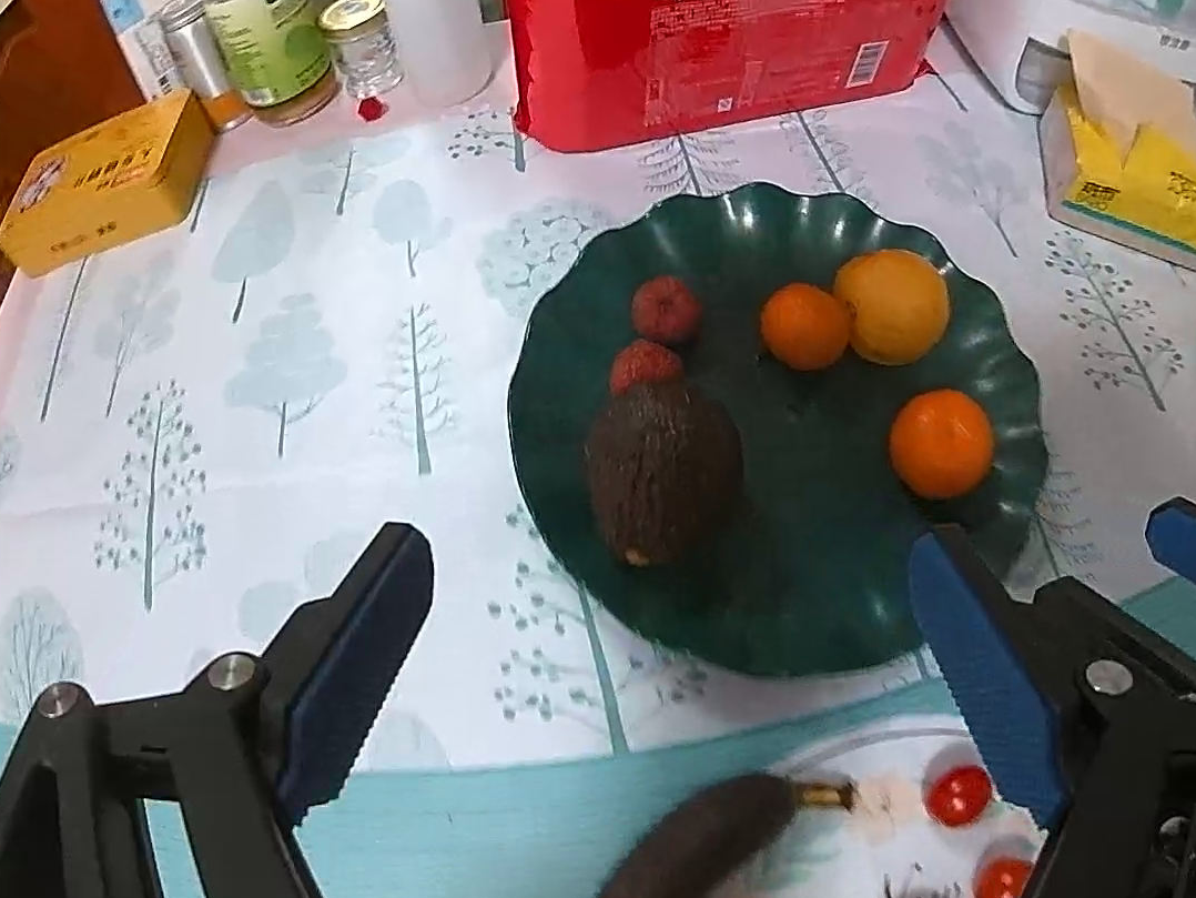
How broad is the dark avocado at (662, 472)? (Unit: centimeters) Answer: 5.7 centimeters.
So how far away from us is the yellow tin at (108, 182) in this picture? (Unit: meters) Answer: 0.341 meters.
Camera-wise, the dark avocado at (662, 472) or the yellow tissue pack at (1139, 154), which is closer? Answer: The dark avocado.
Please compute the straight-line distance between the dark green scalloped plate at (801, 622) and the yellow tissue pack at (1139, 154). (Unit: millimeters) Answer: 339 millimeters.
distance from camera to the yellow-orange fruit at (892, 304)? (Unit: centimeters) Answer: 29.0 centimeters.
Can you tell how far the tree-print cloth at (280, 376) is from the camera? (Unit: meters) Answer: 0.318 meters.
